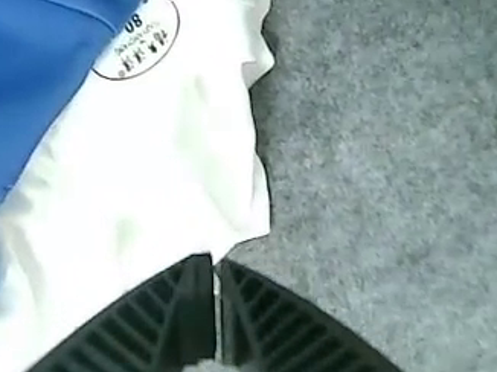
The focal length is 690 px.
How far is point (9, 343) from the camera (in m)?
0.20
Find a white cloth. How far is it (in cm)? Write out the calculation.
Position in the image: (145, 177)
Opposite edges: (44, 138), (229, 247)
Apparent span = sqrt((229 - 44)**2 + (247 - 138)**2) = 215 px
Physical span ~ 6.6 cm
Distance from the camera = focal length * physical span / apparent span = 690 * 6.6 / 215 = 21.2 cm
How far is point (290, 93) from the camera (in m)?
0.23
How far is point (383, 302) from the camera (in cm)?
24.6
